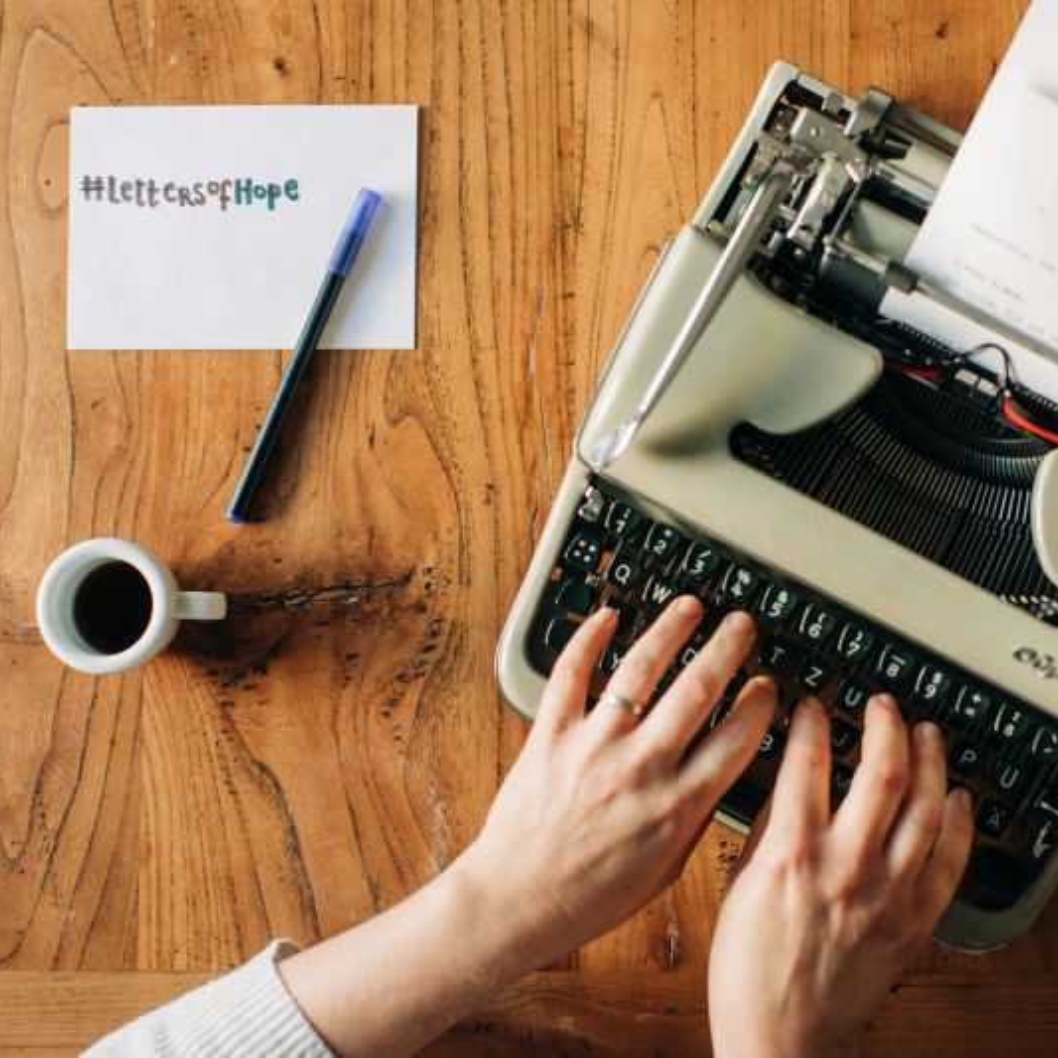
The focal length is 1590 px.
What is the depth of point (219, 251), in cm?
73.2
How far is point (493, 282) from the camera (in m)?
0.729
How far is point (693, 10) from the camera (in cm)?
72.7
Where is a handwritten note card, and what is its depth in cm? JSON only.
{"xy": [237, 227], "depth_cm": 73.1}
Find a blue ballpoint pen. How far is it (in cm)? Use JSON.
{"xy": [306, 350], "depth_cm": 72.2}
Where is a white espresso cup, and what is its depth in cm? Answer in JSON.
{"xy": [114, 606], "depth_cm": 70.4}
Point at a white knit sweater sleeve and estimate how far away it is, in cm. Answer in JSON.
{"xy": [225, 1019], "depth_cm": 65.1}
